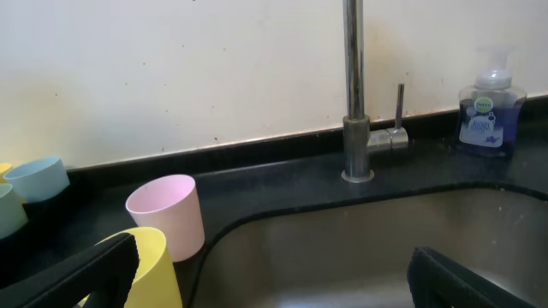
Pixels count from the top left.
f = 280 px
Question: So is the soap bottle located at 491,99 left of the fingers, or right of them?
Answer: Right

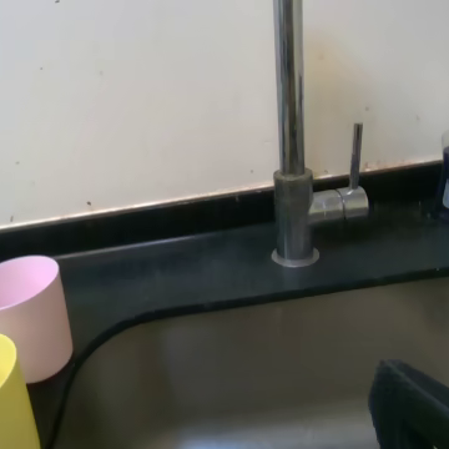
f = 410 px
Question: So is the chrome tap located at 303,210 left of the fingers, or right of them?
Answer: Right

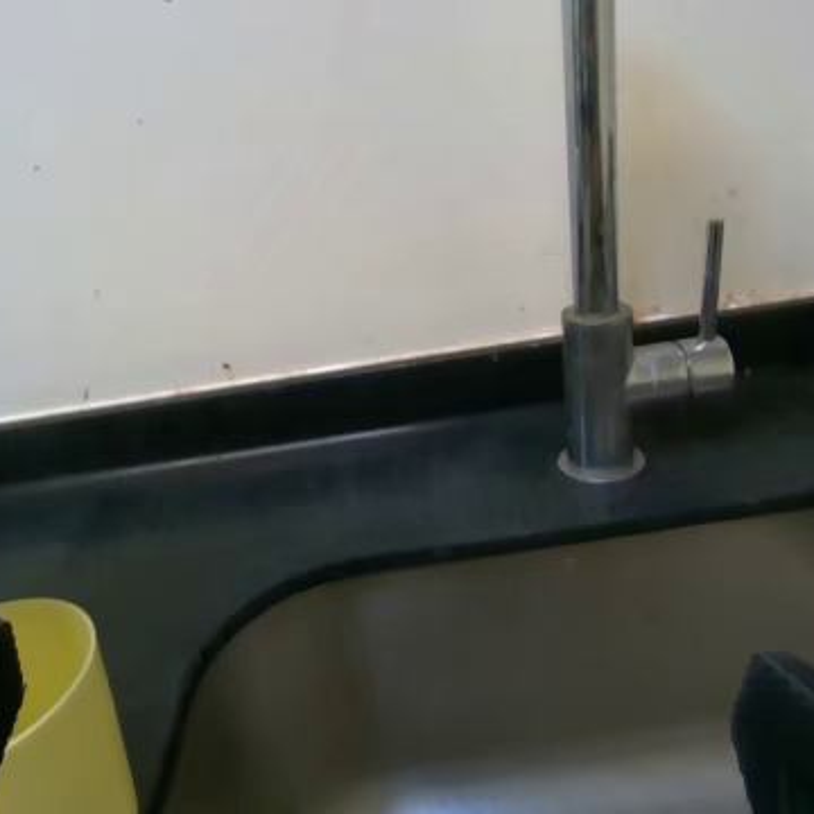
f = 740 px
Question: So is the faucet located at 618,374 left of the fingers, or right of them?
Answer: Right

